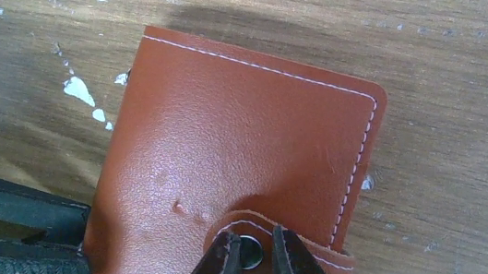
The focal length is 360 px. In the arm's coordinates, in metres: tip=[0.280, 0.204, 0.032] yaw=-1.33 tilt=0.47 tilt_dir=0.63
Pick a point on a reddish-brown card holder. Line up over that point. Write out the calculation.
Reddish-brown card holder: at (238, 139)
Going straight down, the gripper lands at: (256, 250)
Offset right in the image ≈ -0.005 m
Offset up in the image ≈ 0.030 m
Image right, in the arm's axes = (cos(yaw), sin(yaw)) = (cos(-1.33), sin(-1.33)) = (0.238, -0.971)
Image up, in the arm's axes = (-sin(yaw), cos(yaw)) = (0.971, 0.238)
Move = offset right · image right + offset up · image up = -0.005 · (0.238, -0.971) + 0.030 · (0.971, 0.238) = (0.028, 0.012) m
Goal = tip + move = (0.280, 0.204) + (0.028, 0.012) = (0.308, 0.216) m
Distance to move = √(0.028² + 0.012²) = 0.030 m
Already lined up (within 0.02 m)? 0.030 ≥ 0.02, so no
